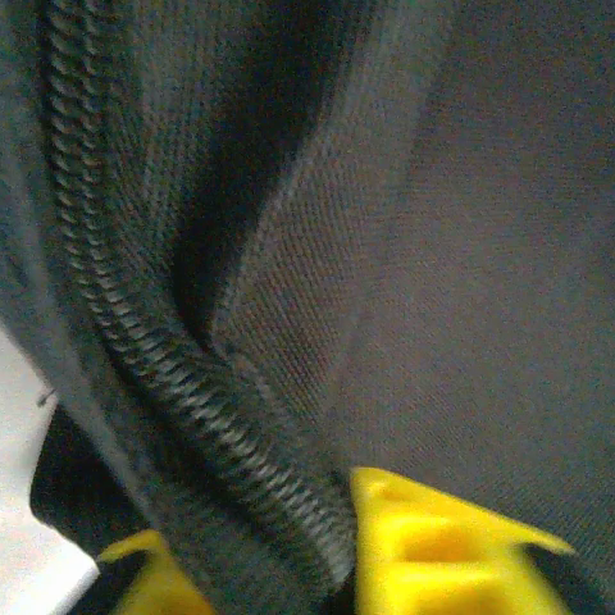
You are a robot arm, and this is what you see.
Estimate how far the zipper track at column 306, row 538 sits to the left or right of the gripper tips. Left 0.004 m
